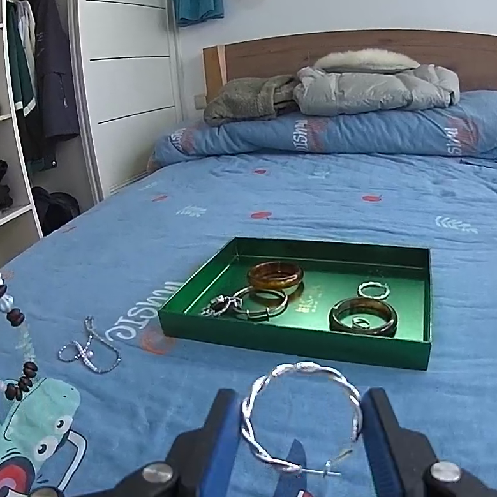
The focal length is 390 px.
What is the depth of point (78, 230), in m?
0.87
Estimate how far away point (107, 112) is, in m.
1.44
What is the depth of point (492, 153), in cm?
119.4
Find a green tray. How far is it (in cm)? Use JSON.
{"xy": [295, 341], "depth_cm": 38.8}
